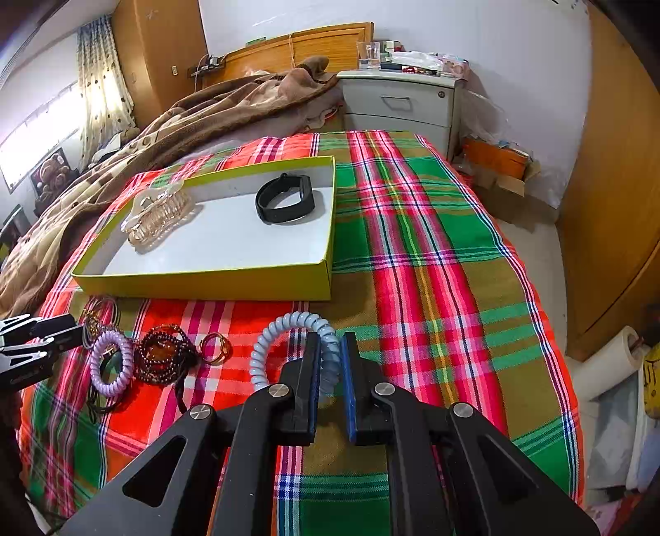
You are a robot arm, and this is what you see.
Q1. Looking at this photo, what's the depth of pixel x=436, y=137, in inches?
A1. ~27 inches

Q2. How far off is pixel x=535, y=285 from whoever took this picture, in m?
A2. ~0.71 metres

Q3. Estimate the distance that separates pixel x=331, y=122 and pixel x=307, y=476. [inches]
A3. ~38 inches

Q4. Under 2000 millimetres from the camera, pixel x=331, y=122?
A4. yep

